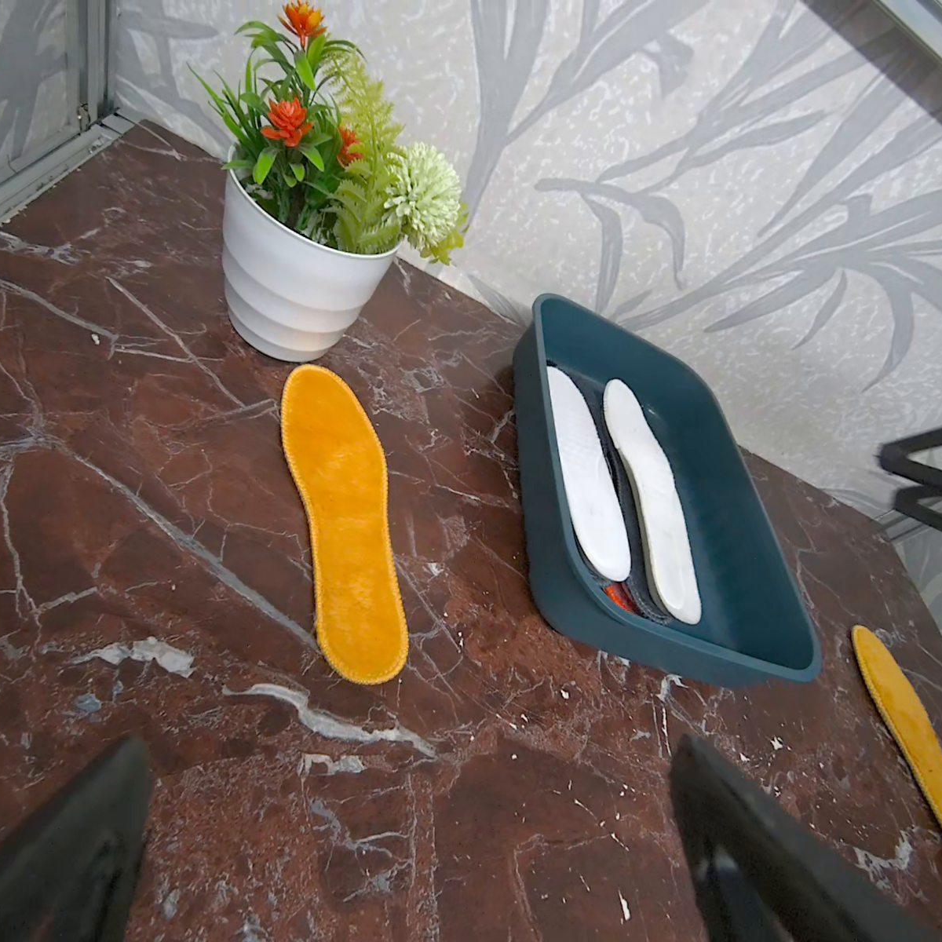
> How much farther forward along the gripper's axis is the plant pot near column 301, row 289 than the fingertips?
Close to 312 mm.
> how do i move the hand so it points straight at the plant pot, left/right and up/down
About 78 mm to the left and 27 mm up.
> Work out how far the white insole near column 583, row 462 is from the camera's viewpoint.
451 mm or so.
> How far must the end effector move forward until its tips are level with the yellow insole near column 332, row 446?
Around 298 mm forward.
> Left/right offset of the white insole near column 583, row 462 with respect to the end effector?
Roughly 144 mm to the right for the white insole near column 583, row 462.
> What direction, left or right, puts the gripper in line with the yellow insole near column 332, row 446?
Looks like left.
